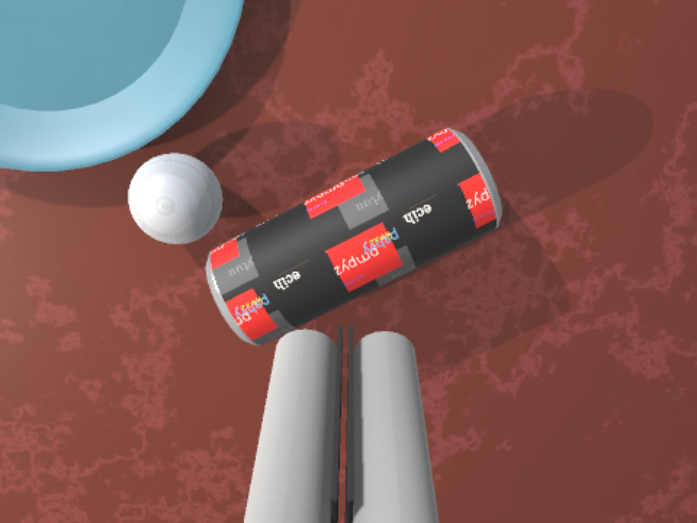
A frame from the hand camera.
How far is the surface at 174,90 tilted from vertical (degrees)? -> Approximately 66°
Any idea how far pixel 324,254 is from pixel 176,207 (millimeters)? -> Approximately 68 mm
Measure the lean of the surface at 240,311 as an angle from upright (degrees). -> Approximately 89°
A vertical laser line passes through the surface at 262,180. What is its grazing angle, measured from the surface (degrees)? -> Approximately 90°
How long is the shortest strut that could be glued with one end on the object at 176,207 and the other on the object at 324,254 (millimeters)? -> Approximately 8 mm
